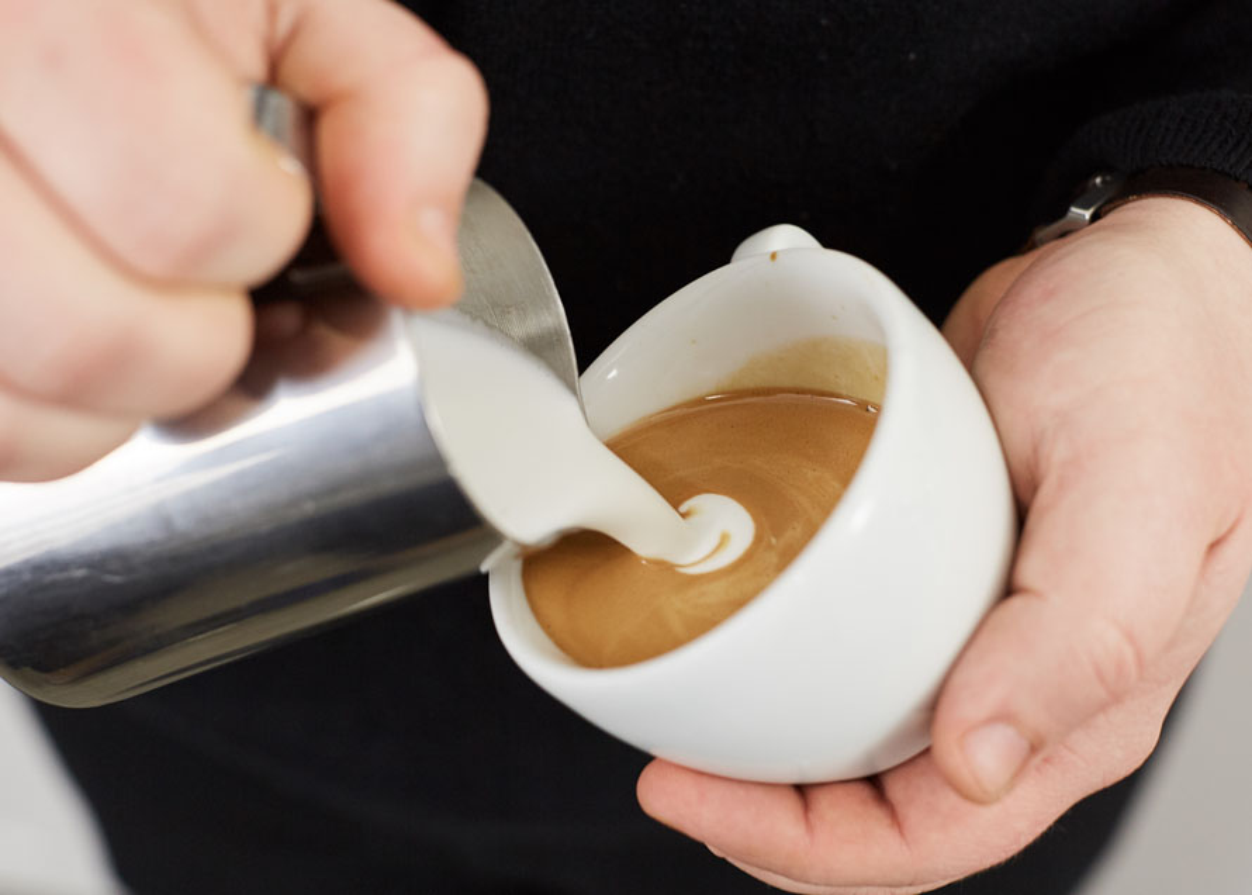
3D dist the spot at pixel 1041,656 to the white ceramic cup at pixel 857,567 (meters):
0.041
measured depth of the white ceramic cup (meters):
0.282
sensor-to-spot at pixel 799,487 distance (meters):
0.349
nearer item, the spot at pixel 767,393 vs the spot at pixel 1041,656:
spot at pixel 1041,656
